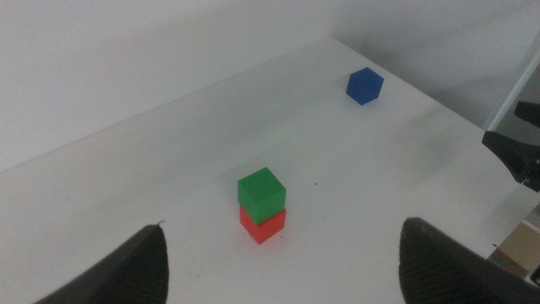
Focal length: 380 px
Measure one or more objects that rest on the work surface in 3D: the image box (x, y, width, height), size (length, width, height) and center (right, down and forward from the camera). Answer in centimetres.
1. red cube: [240, 205, 46, 39]; [6.6, 3.4, 4.9]; [-1.2, 11.5, 57.7] cm

